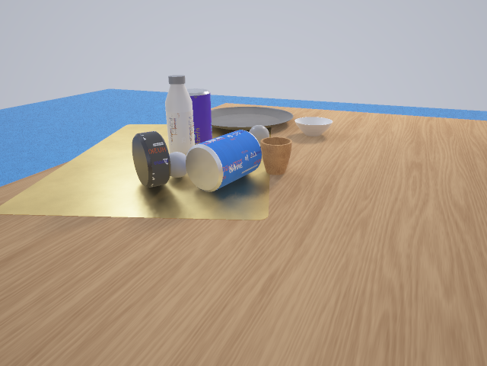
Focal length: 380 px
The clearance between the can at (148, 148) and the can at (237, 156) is 2 cm.
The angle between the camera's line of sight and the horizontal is 22 degrees.
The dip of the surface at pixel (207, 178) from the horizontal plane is 90 degrees.
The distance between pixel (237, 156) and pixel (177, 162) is 11 cm.
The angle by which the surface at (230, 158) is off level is 65 degrees.
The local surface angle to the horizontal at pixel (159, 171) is 81 degrees.
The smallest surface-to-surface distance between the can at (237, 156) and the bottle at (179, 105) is 9 cm.
